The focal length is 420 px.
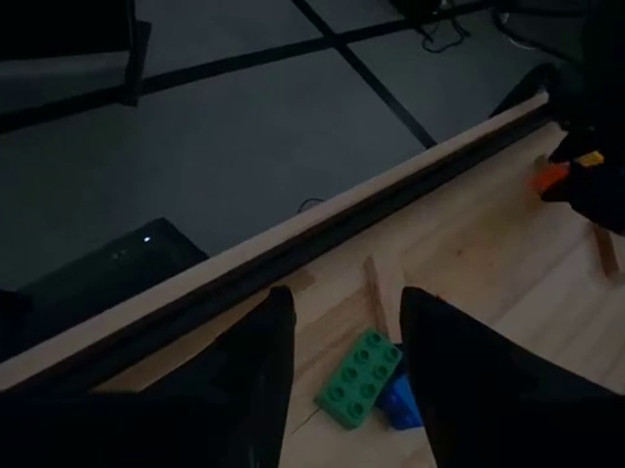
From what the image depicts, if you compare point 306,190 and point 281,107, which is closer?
point 306,190

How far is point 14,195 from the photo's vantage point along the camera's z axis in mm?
1170

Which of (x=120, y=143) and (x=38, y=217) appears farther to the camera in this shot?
(x=120, y=143)

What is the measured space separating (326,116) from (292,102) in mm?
143

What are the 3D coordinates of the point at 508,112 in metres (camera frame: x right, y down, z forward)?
(0.243, -0.151, 0.519)

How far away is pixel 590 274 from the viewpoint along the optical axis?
16.76 inches

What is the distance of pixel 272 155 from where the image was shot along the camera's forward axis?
1.479m

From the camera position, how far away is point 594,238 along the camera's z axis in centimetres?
45.5

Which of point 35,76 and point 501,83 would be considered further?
point 501,83

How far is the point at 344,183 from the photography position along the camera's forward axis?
1.498 m

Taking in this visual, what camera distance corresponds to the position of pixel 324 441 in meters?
0.277

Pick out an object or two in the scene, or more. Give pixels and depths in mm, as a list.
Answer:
- green brick (353, 377): 283 mm

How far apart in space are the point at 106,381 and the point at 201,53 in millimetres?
1634

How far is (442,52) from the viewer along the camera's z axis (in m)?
2.126

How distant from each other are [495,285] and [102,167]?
4.060 feet

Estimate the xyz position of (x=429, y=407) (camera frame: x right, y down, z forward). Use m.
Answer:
(0.024, 0.036, 0.087)

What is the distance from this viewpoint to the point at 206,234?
1.252m

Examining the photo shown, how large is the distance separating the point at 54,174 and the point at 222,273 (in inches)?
46.46
